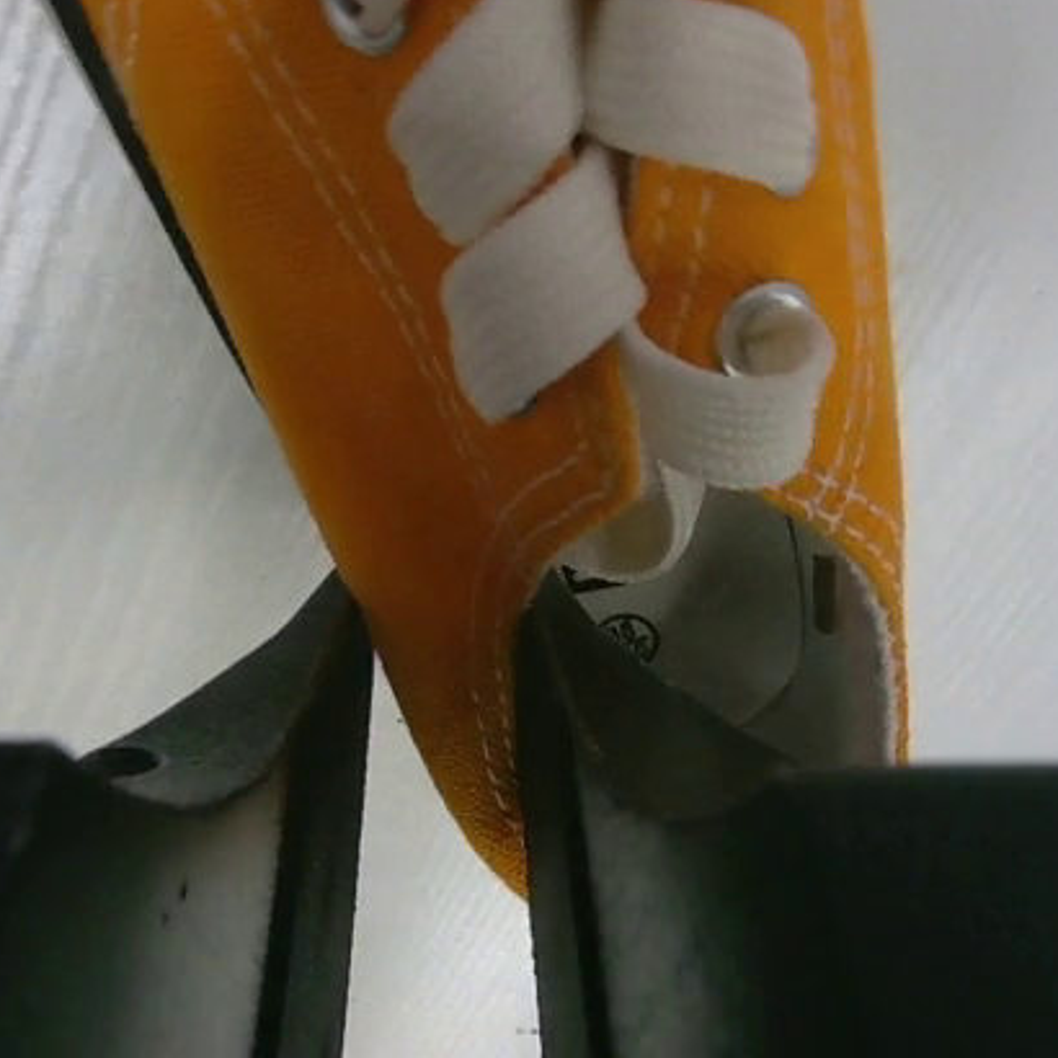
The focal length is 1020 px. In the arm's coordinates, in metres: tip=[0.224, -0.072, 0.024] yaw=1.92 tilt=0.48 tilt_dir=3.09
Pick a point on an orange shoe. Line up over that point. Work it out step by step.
Orange shoe: at (494, 114)
Where the gripper would land: (436, 569)
Offset right in the image ≈ -0.001 m
Offset up in the image ≈ 0.070 m
Image right, in the arm's axes = (cos(yaw), sin(yaw)) = (cos(1.92), sin(1.92)) = (-0.342, 0.940)
Image up, in the arm's axes = (-sin(yaw), cos(yaw)) = (-0.940, -0.342)
Move = offset right × image right + offset up × image up = -0.001 × (-0.342, 0.940) + 0.070 × (-0.940, -0.342) = (-0.065, -0.025) m
New position = tip + move = (0.224, -0.072) + (-0.065, -0.025) = (0.159, -0.097) m
Distance to move = √((-0.065)² + (-0.025)²) = 0.070 m
Lined up already (within 0.02 m)? 0.070 ≥ 0.02, so no
